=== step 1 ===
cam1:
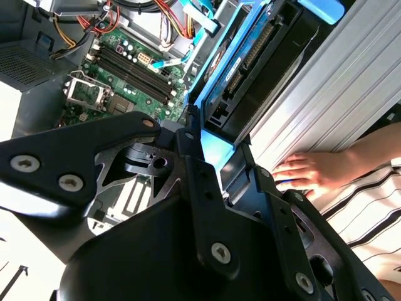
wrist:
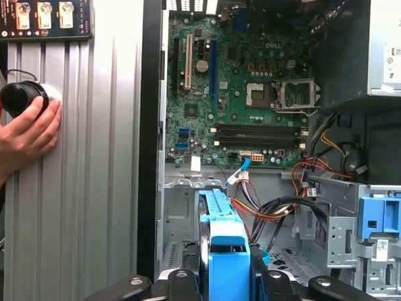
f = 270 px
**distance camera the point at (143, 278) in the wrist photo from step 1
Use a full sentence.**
The point at (143, 278) in the wrist photo from step 1 lies at roughly 10.6 cm from the camera.

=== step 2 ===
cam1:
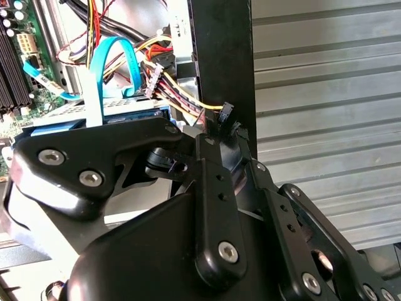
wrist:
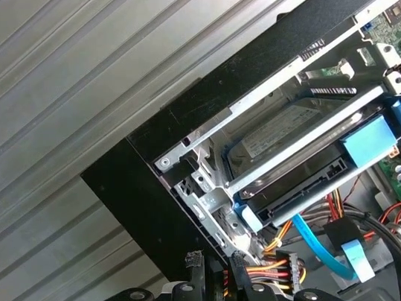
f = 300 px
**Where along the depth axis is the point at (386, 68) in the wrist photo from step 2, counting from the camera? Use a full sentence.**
Relative to the camera, the point at (386, 68) in the wrist photo from step 2 sits at a depth of 16.3 cm.

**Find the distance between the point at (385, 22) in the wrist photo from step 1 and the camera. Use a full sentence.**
The picture puts the point at (385, 22) in the wrist photo from step 1 at a depth of 31.0 cm.

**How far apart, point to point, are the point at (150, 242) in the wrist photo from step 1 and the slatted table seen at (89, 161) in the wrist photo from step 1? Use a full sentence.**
The actual distance between the point at (150, 242) in the wrist photo from step 1 and the slatted table seen at (89, 161) in the wrist photo from step 1 is close to 23.3 cm.

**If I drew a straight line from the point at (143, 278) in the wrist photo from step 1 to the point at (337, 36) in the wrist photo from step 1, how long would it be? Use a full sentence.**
The distance separating the point at (143, 278) in the wrist photo from step 1 and the point at (337, 36) in the wrist photo from step 1 is roughly 41.1 cm.

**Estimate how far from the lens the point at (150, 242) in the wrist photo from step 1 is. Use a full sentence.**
The z-distance from the camera to the point at (150, 242) in the wrist photo from step 1 is 28.7 cm.

